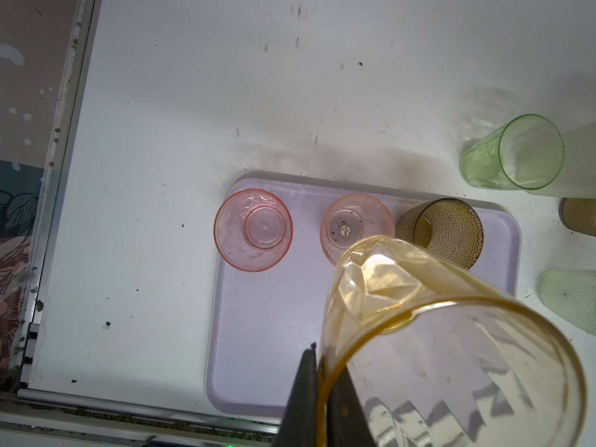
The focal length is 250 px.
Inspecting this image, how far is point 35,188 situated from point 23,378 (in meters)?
0.22

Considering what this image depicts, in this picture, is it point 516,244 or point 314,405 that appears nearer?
point 314,405

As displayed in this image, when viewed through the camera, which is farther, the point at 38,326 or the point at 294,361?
the point at 38,326

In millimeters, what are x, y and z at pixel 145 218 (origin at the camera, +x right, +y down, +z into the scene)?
(-183, -6, 325)

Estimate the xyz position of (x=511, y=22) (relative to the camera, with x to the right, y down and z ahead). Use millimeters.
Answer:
(289, -254, 308)

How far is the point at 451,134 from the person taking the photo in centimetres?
31.4

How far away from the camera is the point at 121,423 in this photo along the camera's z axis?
338 mm

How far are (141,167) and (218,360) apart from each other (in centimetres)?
23.9

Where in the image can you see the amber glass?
[447, 348]

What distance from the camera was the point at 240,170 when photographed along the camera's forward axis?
0.32 m

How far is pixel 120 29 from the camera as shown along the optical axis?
1.053ft

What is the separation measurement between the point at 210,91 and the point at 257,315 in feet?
0.88

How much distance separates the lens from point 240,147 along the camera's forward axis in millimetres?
321

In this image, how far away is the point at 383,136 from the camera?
316mm

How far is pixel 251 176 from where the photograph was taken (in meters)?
0.32

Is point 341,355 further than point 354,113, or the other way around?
point 354,113

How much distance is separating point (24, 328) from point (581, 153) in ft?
2.16

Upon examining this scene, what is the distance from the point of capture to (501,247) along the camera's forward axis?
1.025 feet
